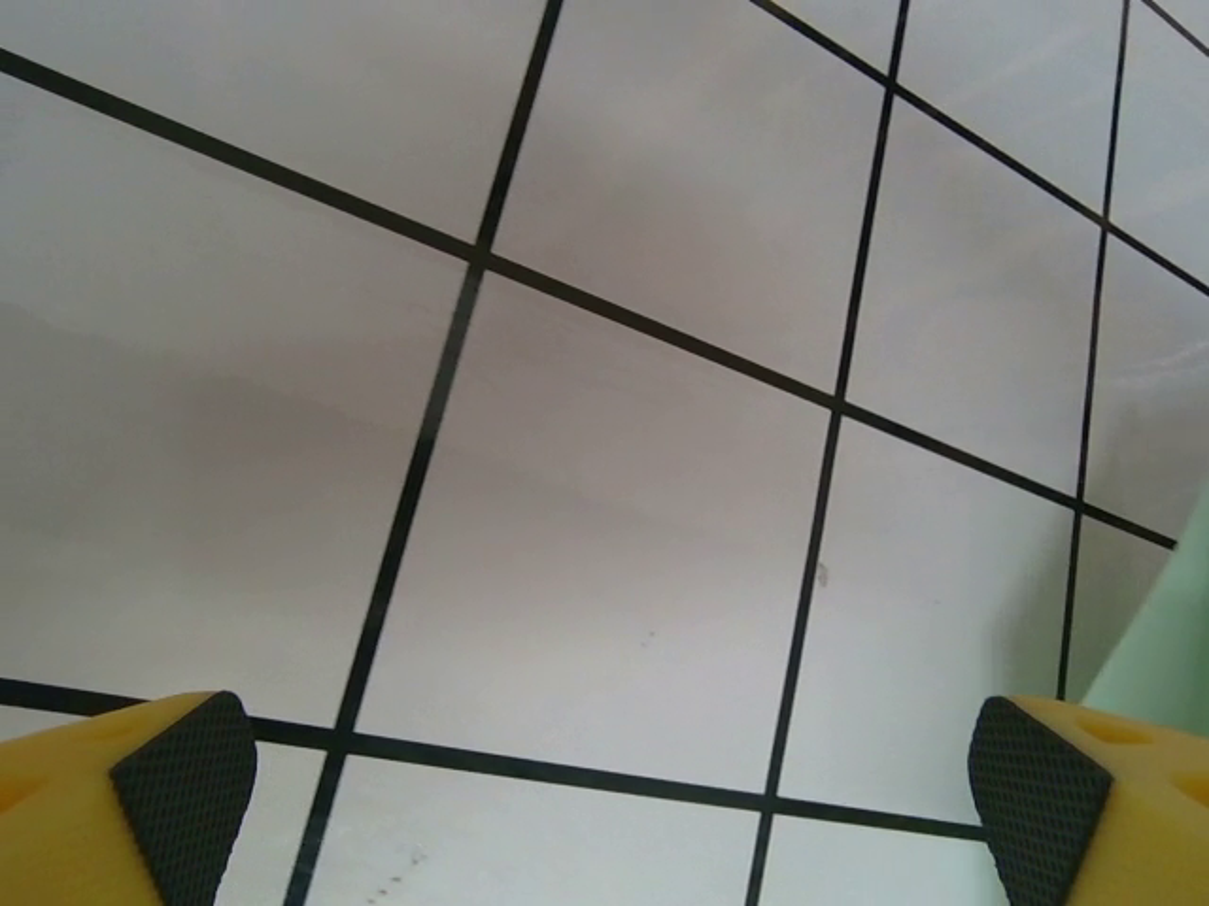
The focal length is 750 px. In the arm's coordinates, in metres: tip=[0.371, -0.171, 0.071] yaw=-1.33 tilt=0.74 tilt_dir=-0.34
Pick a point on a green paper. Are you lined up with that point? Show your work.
Green paper: pixel (1157, 642)
Where the gripper would land if lowered straight down: (470, 666)
Offset right in the picture ≈ 0.229 m
Offset up in the picture ≈ -0.007 m (measured in the arm's xy plane; from this camera angle, the point appears above the landing spot)
Picture right, in the arm's axes = (cos(yaw), sin(yaw)) = (cos(-1.33), sin(-1.33)) = (0.238, -0.971)
Picture up, in the arm's axes = (-sin(yaw), cos(yaw)) = (0.971, 0.238)
Move = offset right * picture right + offset up * picture up = 0.229 * (0.238, -0.971) + (-0.007) * (0.971, 0.238) = (0.048, -0.224) m
Target = tip + move = (0.371, -0.171) + (0.048, -0.224) = (0.419, -0.395) m
Length of the move = sqrt(0.048^2 + (-0.224)^2) = 0.229 m
Lined up (within 0.02 m)? 0.229 >= 0.02, so no
